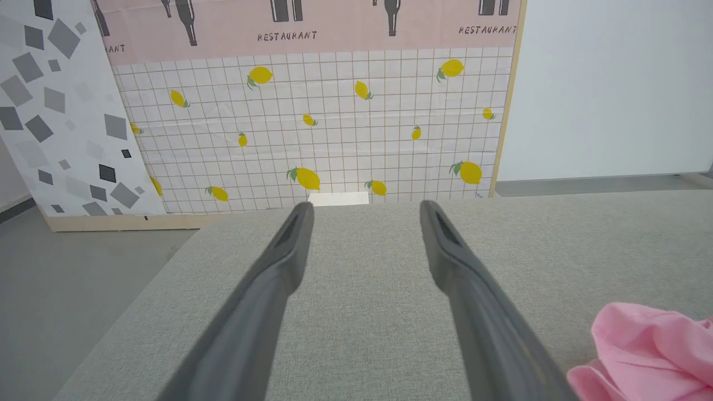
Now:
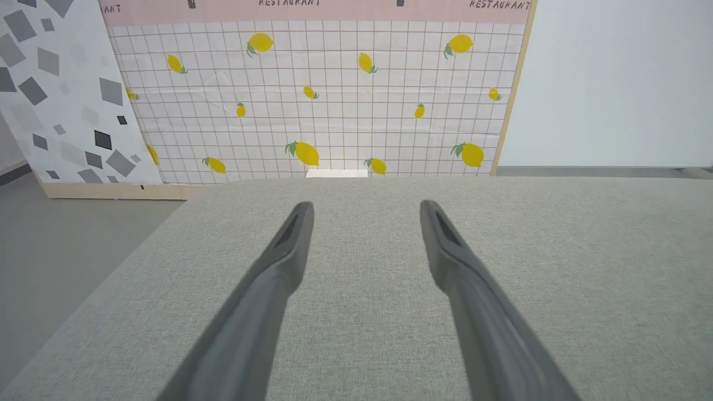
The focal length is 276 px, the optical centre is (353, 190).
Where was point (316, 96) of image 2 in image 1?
[315, 123]
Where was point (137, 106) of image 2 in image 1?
[141, 140]
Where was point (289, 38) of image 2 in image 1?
[287, 70]
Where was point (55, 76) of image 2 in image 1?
[61, 114]
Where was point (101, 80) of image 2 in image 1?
[106, 116]
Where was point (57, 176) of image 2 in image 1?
[61, 210]
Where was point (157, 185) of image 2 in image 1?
[161, 215]
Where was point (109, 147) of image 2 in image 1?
[113, 180]
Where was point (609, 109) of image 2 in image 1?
[602, 121]
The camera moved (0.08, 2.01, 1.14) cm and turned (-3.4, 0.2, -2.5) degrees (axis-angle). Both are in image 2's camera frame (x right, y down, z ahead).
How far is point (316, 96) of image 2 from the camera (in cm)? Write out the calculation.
Match in image 1: (315, 123)
Lens distortion: small
Corrected for the turn = (315, 123) rotated by (3.4, -0.2, 2.5) degrees = (317, 104)
Disparity in y = 104 - 96 = 8 px, too small to triangulate
Estimated depth ≈ 82.4 cm
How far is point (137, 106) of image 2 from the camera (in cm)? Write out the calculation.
Match in image 1: (141, 140)
Lens distortion: small
Corrected for the turn = (141, 140) rotated by (3.4, -0.2, 2.5) degrees = (139, 113)
Disparity in y = 113 - 106 = 7 px, too small to triangulate
Estimated depth ≈ 85.1 cm
